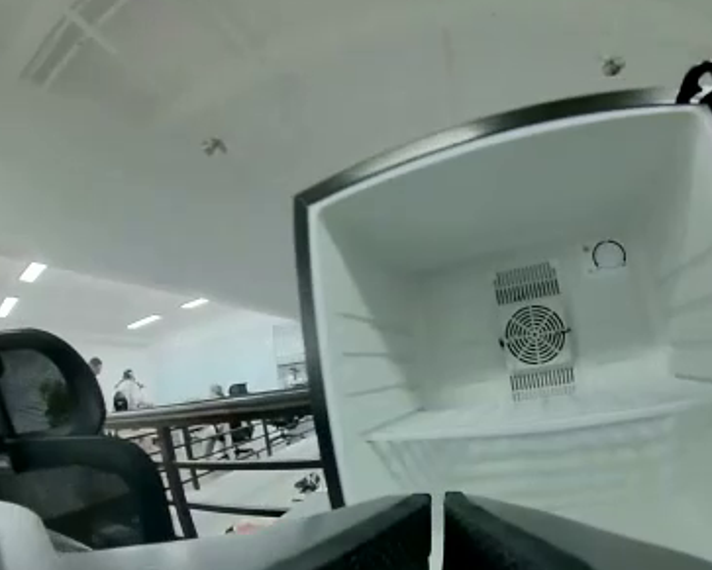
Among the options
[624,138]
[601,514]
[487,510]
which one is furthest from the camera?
[601,514]

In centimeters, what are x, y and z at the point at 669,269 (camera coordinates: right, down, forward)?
(33.1, -3.7, 21.2)

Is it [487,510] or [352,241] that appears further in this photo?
[352,241]

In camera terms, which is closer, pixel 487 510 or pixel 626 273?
pixel 487 510

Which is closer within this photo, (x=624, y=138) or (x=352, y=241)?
(x=624, y=138)

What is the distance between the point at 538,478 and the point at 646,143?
413 mm

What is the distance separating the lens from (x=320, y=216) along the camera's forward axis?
0.309 metres

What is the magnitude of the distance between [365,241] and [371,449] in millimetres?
230

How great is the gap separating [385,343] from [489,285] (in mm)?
171

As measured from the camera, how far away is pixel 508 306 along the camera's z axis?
0.364m

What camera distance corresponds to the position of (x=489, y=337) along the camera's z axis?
1.218 ft

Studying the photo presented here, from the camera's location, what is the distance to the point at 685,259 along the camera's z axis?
181 mm

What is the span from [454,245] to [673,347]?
1.007 ft

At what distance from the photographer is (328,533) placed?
0.216 feet

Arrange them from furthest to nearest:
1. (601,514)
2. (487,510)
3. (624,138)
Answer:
1. (601,514)
2. (624,138)
3. (487,510)

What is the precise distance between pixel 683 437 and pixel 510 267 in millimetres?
321

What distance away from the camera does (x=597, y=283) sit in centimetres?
30.4

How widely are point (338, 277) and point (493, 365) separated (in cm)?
23.7

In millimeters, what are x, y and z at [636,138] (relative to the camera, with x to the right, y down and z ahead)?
(218, -139, 172)

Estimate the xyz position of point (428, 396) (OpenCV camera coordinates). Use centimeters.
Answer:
(9.9, 15.8, 39.0)

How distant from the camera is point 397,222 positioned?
32.6cm

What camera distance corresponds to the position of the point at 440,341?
0.408 m

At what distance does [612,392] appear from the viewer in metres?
0.262
